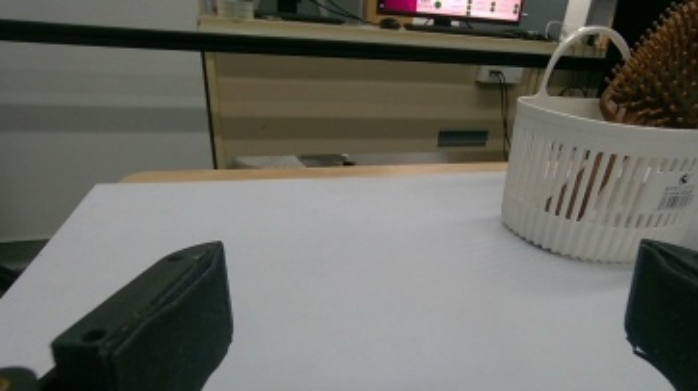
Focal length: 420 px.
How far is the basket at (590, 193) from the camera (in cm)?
30.5
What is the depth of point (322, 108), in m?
1.40
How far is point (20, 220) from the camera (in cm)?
122.6
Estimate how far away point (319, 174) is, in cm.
48.9
